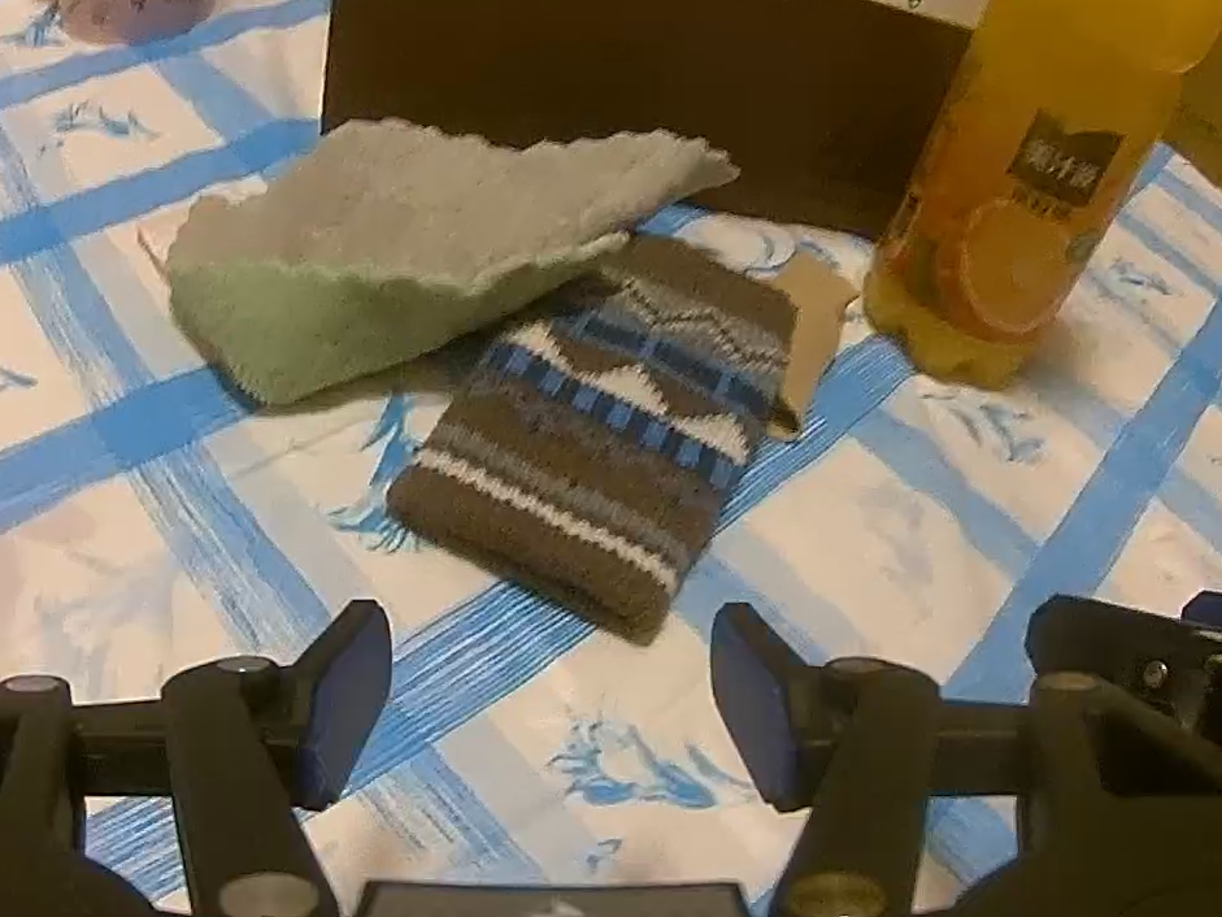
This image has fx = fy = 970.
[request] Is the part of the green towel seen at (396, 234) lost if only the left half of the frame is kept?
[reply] No.
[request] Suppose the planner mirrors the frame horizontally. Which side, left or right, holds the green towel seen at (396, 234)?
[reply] Right.
